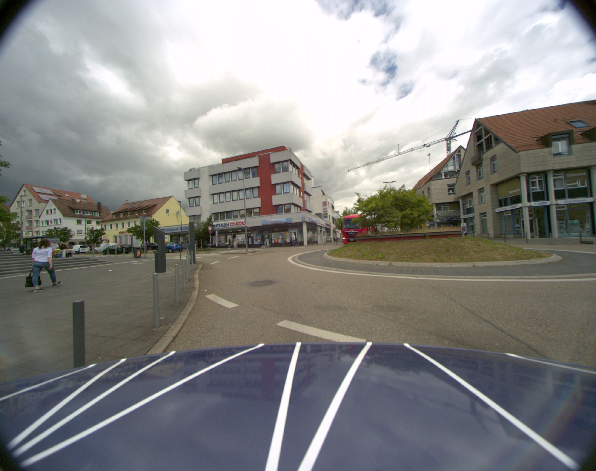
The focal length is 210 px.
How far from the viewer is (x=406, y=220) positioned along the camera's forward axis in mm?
13923

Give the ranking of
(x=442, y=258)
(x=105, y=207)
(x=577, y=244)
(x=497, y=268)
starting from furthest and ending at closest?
(x=105, y=207), (x=577, y=244), (x=442, y=258), (x=497, y=268)

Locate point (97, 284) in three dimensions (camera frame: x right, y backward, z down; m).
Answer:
(-8.01, -8.31, 1.84)

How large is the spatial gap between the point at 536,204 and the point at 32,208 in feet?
325

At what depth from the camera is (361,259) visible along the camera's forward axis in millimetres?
11009

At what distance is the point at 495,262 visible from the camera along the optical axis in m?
8.54

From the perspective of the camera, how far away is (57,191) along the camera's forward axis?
59.2 m

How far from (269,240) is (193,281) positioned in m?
24.9

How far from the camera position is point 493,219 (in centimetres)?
2679

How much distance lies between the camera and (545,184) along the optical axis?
22322 mm

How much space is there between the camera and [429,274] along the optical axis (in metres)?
7.88

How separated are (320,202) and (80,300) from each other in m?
50.1

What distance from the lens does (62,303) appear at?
5.81m

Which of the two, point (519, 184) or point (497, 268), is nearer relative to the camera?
point (497, 268)

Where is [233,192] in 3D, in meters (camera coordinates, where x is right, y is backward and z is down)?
(-11.96, -38.31, -8.22)

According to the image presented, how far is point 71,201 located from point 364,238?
76088 mm

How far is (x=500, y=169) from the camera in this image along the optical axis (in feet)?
81.7

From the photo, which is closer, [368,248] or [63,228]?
[368,248]

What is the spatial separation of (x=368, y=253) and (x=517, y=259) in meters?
6.06

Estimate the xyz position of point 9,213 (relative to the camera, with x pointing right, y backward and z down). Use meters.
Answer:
(-18.95, -13.68, -1.61)

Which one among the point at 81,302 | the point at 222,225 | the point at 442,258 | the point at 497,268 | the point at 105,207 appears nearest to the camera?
the point at 81,302

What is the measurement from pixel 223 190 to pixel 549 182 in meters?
43.5

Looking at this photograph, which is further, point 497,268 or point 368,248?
point 368,248
